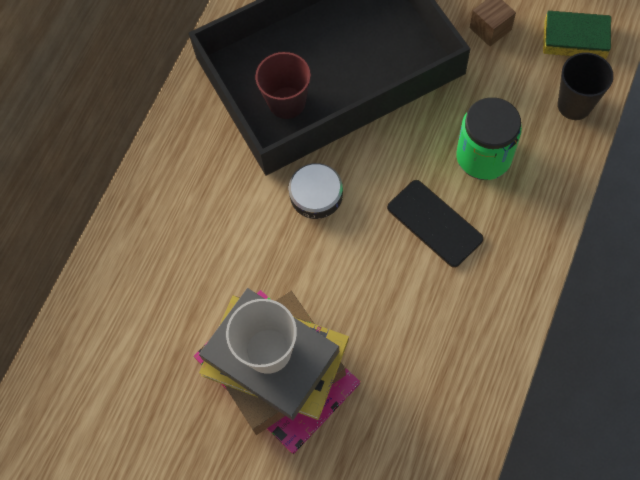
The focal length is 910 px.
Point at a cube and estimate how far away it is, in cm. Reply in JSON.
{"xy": [492, 20], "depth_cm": 150.6}
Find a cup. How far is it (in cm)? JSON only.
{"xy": [583, 80], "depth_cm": 147.5}
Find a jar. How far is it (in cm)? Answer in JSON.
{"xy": [488, 138], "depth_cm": 135.0}
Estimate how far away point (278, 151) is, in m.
1.43
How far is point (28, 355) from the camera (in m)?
1.38
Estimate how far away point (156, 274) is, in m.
1.42
